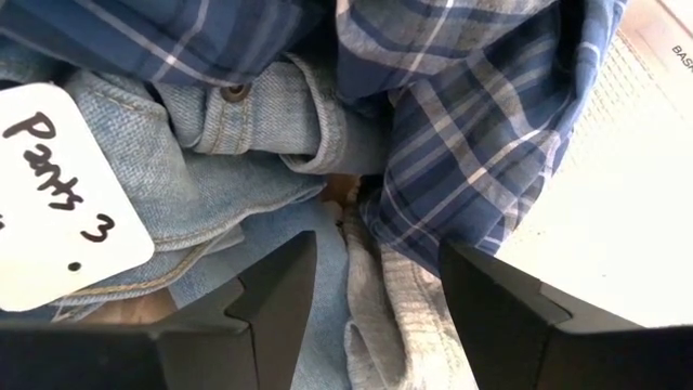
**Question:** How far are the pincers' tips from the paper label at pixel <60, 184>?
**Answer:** 8.5 centimeters.

